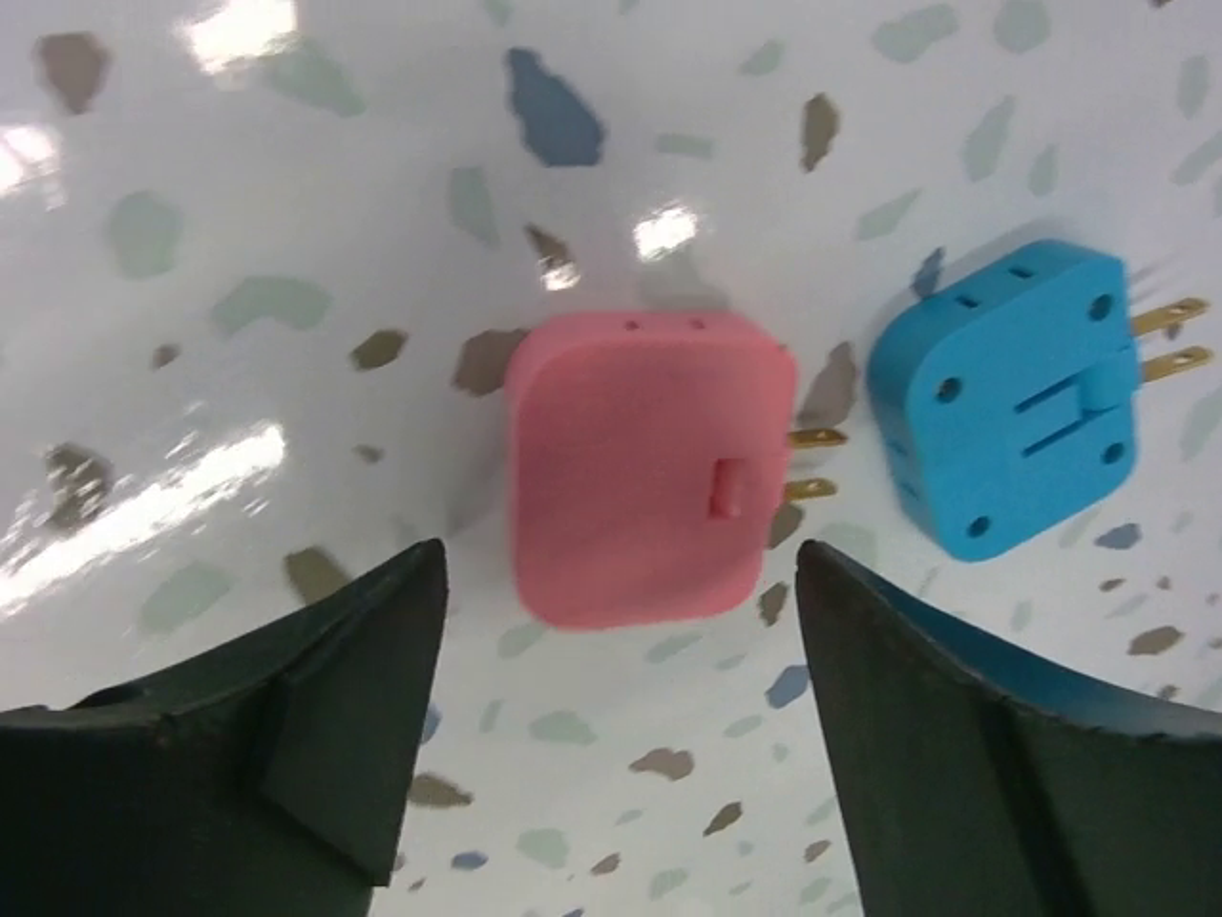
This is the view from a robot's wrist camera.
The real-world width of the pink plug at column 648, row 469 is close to 2.2 inches.
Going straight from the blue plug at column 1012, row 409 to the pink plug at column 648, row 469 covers 3.2 inches.
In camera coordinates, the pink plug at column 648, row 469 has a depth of 5.7 inches.
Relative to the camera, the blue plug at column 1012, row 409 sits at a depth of 6.3 inches.
